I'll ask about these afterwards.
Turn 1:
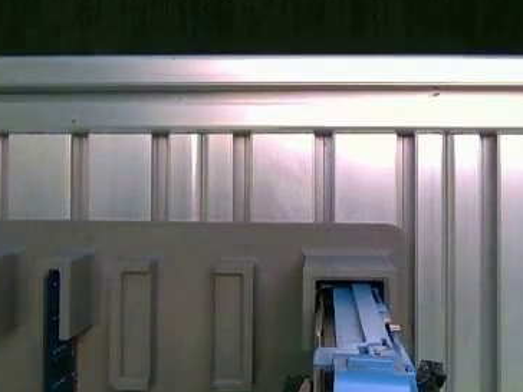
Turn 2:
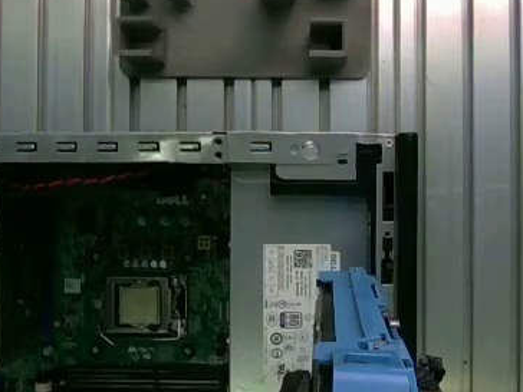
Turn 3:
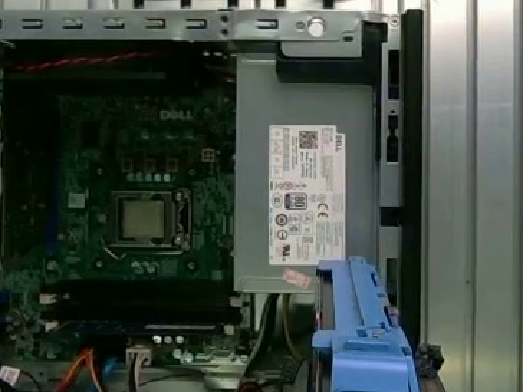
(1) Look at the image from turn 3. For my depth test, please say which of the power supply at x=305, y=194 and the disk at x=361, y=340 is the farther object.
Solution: The power supply
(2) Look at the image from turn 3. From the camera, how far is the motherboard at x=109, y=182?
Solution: 47.2 cm
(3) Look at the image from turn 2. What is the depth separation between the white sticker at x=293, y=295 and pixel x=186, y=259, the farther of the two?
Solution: 14.7 cm
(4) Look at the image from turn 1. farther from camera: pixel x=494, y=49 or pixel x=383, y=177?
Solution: Pixel x=494, y=49
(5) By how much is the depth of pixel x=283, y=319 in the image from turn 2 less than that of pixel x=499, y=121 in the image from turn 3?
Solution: 13.0 cm
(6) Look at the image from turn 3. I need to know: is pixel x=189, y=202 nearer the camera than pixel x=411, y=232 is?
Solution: No
